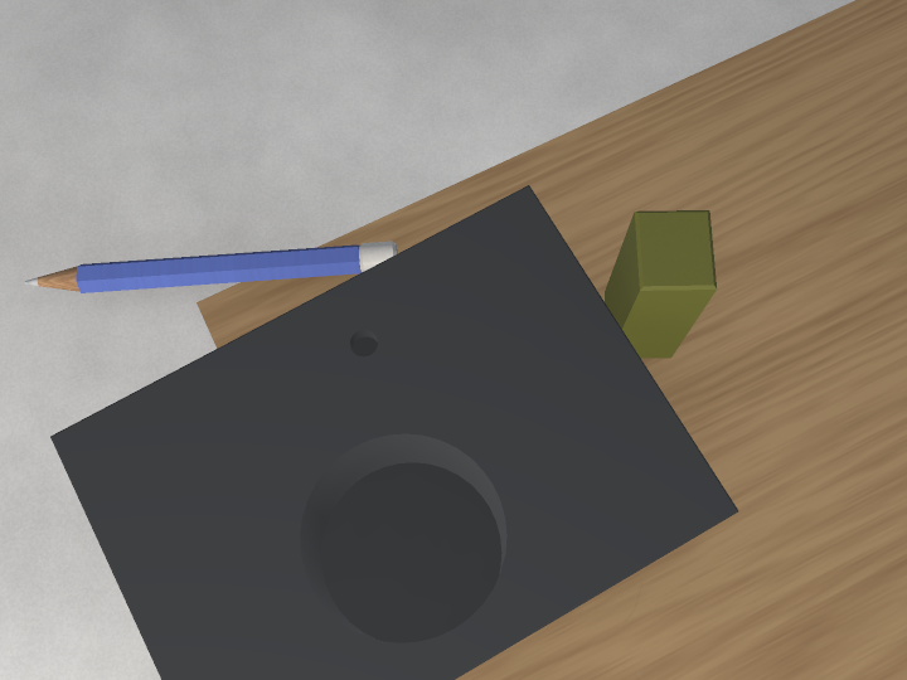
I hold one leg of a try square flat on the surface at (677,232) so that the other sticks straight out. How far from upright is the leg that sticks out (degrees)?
0°

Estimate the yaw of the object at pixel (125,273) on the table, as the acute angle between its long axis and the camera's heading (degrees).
88°

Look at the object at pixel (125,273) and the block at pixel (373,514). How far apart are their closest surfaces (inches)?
0.5 inches

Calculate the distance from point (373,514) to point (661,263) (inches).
3.9 inches

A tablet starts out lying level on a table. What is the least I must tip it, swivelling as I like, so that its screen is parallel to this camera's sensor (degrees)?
17°

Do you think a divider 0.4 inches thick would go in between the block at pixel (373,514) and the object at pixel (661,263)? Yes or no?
No

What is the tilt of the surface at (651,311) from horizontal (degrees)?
90°

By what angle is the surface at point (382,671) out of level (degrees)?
0°

